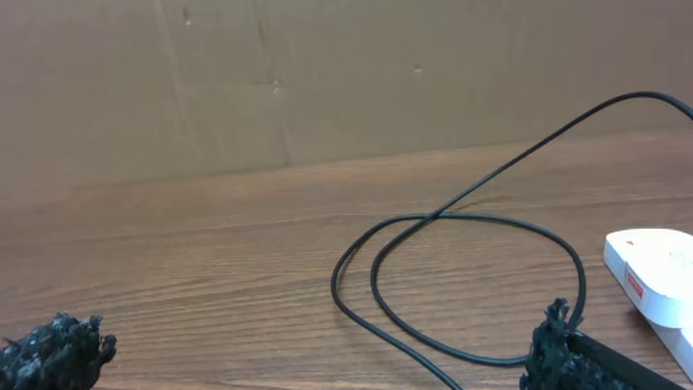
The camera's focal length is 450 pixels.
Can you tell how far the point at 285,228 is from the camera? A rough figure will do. Roughly 50 centimetres
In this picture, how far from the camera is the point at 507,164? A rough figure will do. Roughly 53 centimetres
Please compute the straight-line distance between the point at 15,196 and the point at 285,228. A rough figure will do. Roughly 55 centimetres
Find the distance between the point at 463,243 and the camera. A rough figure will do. Roughly 43 centimetres
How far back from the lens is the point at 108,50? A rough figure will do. Roughly 60 centimetres
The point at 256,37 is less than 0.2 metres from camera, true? No
